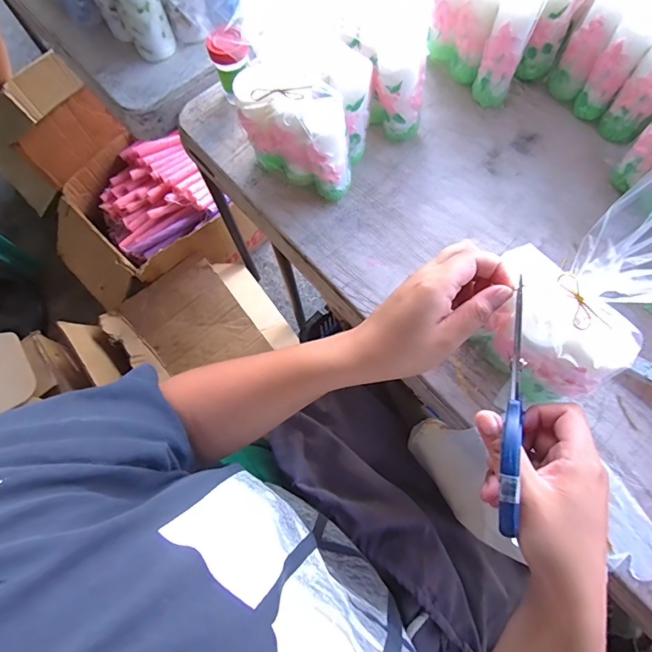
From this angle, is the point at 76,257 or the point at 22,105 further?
the point at 22,105

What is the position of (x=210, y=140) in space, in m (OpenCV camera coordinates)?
(-0.136, -0.219, 0.487)

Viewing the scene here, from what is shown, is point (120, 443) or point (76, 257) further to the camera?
point (76, 257)

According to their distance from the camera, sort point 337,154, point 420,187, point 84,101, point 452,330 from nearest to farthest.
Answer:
1. point 452,330
2. point 337,154
3. point 420,187
4. point 84,101

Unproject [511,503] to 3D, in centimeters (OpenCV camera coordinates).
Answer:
(11.1, 10.7, 24.8)

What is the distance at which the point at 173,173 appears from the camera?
103.3 cm

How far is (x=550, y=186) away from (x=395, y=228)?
0.587 ft

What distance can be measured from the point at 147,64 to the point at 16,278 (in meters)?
0.962

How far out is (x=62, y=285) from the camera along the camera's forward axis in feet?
3.890

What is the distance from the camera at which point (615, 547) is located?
34.6cm

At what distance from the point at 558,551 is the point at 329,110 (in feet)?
1.213

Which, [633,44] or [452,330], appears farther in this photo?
[633,44]

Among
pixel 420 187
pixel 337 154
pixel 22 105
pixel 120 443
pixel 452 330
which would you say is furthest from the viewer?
pixel 22 105

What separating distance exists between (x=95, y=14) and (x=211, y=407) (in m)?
0.559

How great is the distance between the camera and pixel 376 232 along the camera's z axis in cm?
44.4

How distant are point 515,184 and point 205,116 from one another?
1.216 feet

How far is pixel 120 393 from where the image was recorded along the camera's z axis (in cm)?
31.0

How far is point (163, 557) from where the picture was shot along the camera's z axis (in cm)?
20.3

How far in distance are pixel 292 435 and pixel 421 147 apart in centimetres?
38.4

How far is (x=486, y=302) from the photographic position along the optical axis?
28.2 cm

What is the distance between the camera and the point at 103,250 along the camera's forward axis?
978 millimetres

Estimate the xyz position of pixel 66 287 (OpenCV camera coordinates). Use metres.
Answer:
(-0.741, -0.109, 1.180)

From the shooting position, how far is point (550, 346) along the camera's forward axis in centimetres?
29.0
